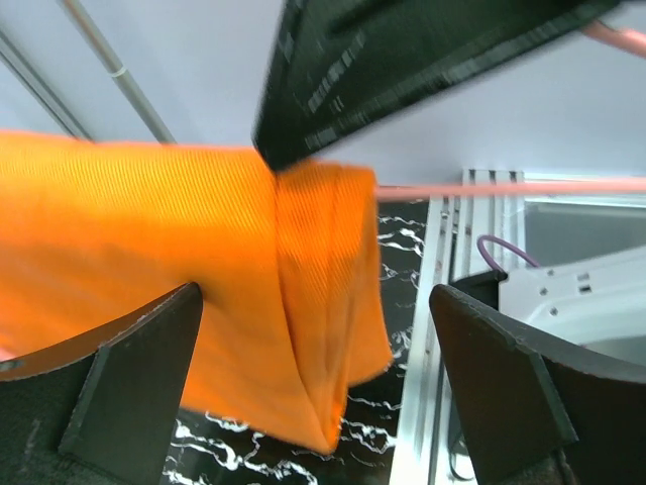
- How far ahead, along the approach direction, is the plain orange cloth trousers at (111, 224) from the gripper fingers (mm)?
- 18 millimeters in the pointing direction.
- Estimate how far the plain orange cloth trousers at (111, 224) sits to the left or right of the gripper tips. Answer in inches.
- I'd say 3.1 inches to the left.
